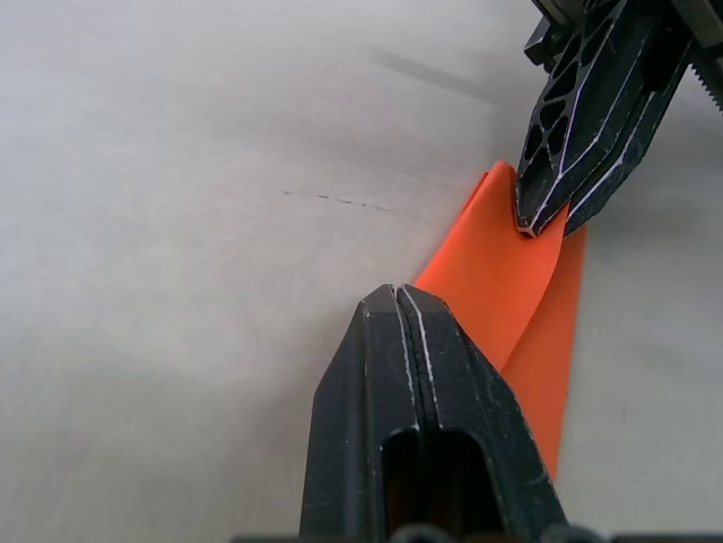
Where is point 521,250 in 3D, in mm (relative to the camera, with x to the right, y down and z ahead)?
(44, -5, 121)

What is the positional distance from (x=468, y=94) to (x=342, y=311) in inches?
4.22

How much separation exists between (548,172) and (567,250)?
0.078 ft

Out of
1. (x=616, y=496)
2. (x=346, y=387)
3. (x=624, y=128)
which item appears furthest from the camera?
(x=624, y=128)

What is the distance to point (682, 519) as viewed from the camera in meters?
0.088

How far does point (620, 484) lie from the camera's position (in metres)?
0.091

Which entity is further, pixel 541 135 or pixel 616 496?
pixel 541 135

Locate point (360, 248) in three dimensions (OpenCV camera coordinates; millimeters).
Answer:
(0, -6, 115)

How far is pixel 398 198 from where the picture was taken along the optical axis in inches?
5.04

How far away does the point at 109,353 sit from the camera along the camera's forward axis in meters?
0.087

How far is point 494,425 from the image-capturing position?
59 mm

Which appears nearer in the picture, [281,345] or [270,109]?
[281,345]

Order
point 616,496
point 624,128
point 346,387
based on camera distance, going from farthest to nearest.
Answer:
1. point 624,128
2. point 616,496
3. point 346,387

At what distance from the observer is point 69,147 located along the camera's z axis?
118mm

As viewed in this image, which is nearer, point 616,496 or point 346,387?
point 346,387

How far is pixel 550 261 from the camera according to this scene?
11.9cm

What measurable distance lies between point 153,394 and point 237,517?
1.09 inches

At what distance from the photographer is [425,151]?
0.467 feet

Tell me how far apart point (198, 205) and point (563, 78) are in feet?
0.358

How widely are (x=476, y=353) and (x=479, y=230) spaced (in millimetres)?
60

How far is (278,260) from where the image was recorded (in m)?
0.108

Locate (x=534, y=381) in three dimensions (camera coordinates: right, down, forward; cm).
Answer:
(3.8, 2.4, 9.6)

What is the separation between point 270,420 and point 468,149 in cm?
10.6
